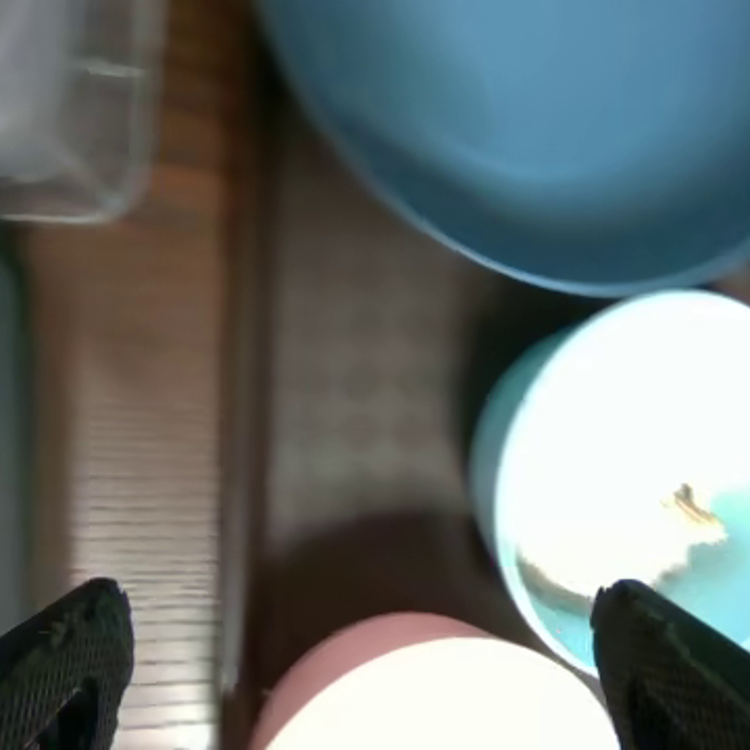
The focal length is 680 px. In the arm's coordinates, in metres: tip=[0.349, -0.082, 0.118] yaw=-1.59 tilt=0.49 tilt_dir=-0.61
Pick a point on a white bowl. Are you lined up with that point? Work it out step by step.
White bowl: pixel (440, 698)
Spot straight below the gripper: (246, 463)
Gap right in the image ≈ 0.048 m
Gap up in the image ≈ -0.060 m
Image right, in the arm's axes = (cos(yaw), sin(yaw)) = (cos(-1.59), sin(-1.59)) = (-0.019, -1.000)
Image up, in the arm's axes = (-sin(yaw), cos(yaw)) = (1.000, -0.019)
Move = gap right × image right + gap up × image up = 0.048 × (-0.019, -1.000) + (-0.060) × (1.000, -0.019) = (-0.061, -0.047) m
New position = tip + move = (0.349, -0.082) + (-0.061, -0.047) = (0.288, -0.129) m
Distance to move = √((-0.061)² + (-0.047)²) = 0.077 m
Lined up (within 0.02 m)? 0.077 ≥ 0.02, so no
